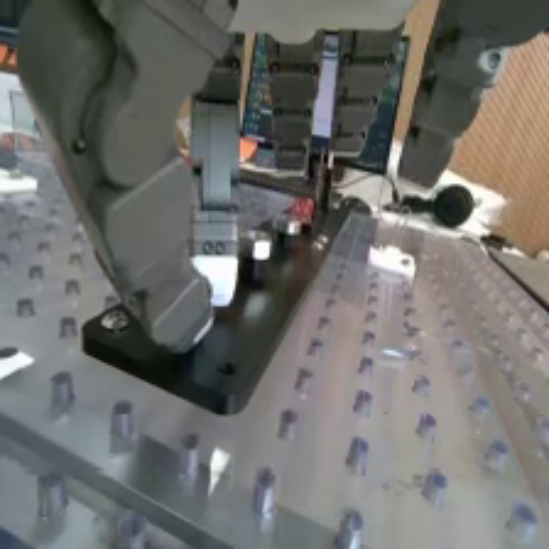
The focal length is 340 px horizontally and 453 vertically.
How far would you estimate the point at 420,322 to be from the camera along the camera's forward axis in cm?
20.5

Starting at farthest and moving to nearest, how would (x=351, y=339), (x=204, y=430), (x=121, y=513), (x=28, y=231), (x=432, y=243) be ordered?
1. (x=432, y=243)
2. (x=28, y=231)
3. (x=351, y=339)
4. (x=204, y=430)
5. (x=121, y=513)

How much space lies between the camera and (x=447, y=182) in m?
1.098

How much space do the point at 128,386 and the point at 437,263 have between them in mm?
305

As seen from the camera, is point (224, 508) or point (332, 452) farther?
point (332, 452)

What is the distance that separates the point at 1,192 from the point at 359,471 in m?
0.327

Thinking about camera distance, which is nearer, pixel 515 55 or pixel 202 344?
pixel 202 344

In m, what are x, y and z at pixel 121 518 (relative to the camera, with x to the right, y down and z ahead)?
(-0.037, 0.044, 0.079)

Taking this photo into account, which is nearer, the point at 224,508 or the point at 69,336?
the point at 224,508

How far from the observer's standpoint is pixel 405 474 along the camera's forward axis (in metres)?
0.106

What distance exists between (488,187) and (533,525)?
271.3cm

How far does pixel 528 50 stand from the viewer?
7.069 feet

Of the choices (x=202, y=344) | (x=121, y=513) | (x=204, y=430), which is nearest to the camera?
(x=121, y=513)

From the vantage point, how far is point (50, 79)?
60 mm

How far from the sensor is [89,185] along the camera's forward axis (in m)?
0.065

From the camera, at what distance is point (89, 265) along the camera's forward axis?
0.629 feet

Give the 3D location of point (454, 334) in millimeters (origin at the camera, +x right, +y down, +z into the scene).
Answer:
(106, 28, 200)

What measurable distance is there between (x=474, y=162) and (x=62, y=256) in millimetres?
2690

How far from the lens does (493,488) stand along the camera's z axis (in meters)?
0.107

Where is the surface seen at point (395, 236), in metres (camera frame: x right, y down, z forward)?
(0.142, -0.033, 0.403)

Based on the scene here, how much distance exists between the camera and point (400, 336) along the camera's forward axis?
7.26 inches

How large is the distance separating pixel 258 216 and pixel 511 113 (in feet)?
8.439
